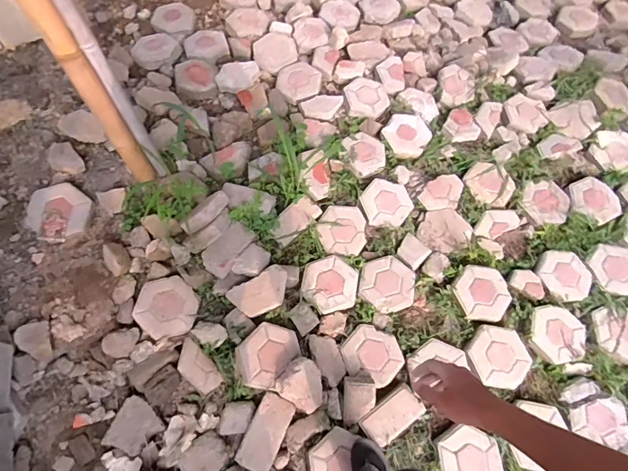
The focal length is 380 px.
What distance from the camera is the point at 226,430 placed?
45.43 inches

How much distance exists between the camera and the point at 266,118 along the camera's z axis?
164.6cm

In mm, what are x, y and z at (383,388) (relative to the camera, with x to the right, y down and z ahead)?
(235, 518, 1285)

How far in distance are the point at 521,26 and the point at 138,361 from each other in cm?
238.2

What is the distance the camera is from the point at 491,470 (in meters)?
1.18

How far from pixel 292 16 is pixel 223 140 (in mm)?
799

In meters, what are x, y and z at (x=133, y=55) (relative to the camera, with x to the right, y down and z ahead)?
(-0.832, -0.832, 1.757)

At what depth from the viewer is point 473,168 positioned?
157.4cm

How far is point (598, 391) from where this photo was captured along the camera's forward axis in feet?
4.21

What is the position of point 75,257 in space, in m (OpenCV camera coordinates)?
(-0.853, 0.080, 1.360)

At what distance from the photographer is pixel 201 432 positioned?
3.776ft

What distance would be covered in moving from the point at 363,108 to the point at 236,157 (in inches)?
23.82

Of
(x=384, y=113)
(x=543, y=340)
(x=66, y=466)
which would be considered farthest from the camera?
(x=384, y=113)

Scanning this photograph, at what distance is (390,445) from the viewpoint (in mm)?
1188

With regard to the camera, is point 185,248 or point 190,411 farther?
point 185,248

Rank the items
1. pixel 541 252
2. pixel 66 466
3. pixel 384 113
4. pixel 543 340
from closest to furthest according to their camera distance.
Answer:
1. pixel 66 466
2. pixel 543 340
3. pixel 541 252
4. pixel 384 113

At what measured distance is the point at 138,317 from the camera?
1.26 meters

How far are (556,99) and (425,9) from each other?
78.9cm

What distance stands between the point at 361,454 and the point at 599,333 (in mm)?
972

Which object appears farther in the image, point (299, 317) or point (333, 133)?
point (333, 133)

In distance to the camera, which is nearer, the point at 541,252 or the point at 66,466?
the point at 66,466

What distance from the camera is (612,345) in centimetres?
136.3

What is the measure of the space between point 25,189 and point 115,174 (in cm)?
32.6
